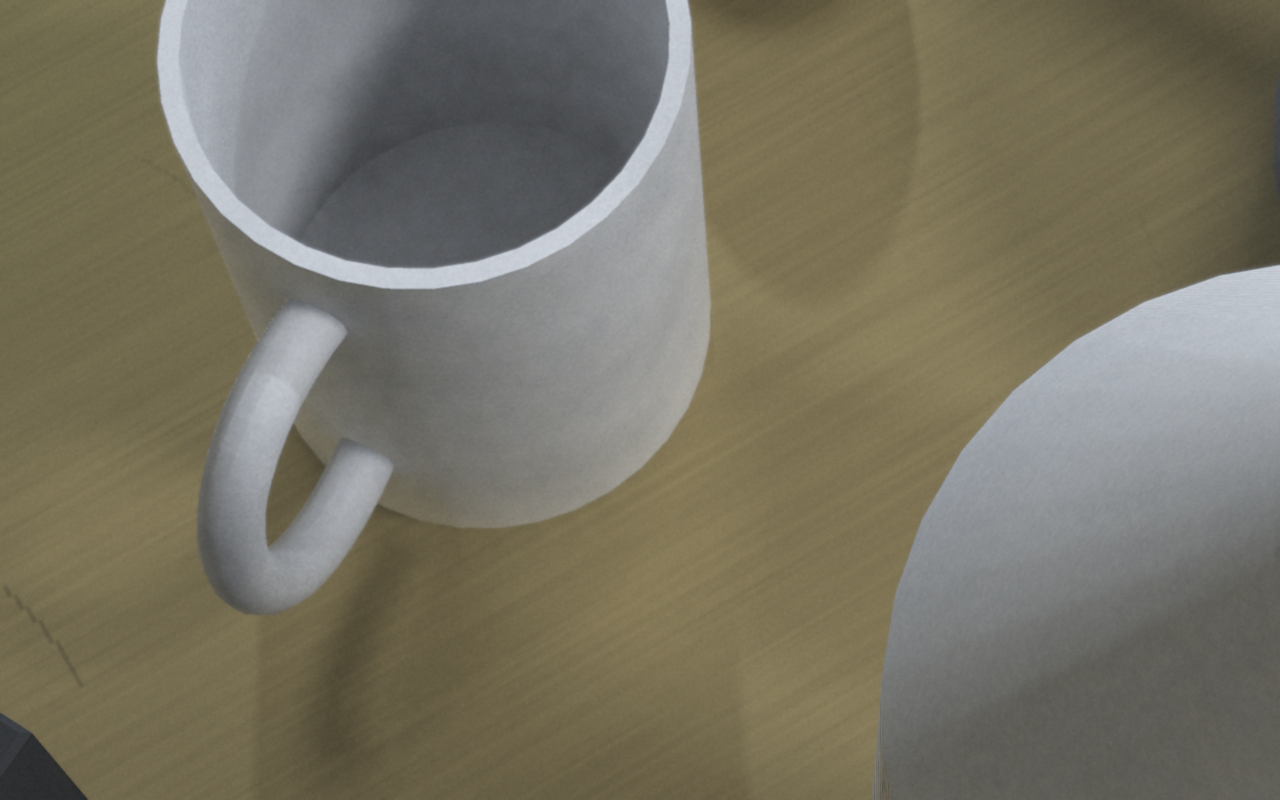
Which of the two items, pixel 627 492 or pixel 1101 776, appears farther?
pixel 627 492

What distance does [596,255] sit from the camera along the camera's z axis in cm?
46.7

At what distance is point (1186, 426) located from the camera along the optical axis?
0.27m

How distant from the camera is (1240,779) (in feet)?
0.84

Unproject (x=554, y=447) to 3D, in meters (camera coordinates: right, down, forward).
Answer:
(-0.013, 0.007, 0.524)

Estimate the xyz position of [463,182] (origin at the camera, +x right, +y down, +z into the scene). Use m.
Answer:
(-0.030, -0.037, 0.572)

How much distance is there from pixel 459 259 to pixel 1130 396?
29.2cm

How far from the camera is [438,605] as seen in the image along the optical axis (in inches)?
21.63

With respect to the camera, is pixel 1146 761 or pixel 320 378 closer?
pixel 1146 761

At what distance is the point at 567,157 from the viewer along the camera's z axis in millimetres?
572

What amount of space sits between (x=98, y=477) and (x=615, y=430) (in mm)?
92

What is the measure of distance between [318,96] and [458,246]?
0.04 m

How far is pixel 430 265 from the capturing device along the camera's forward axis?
0.57m

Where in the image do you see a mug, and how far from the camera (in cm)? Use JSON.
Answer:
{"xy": [431, 184], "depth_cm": 57.2}

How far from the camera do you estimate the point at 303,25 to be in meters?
0.52

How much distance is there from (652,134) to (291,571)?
0.312 feet

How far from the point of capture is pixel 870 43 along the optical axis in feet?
1.91
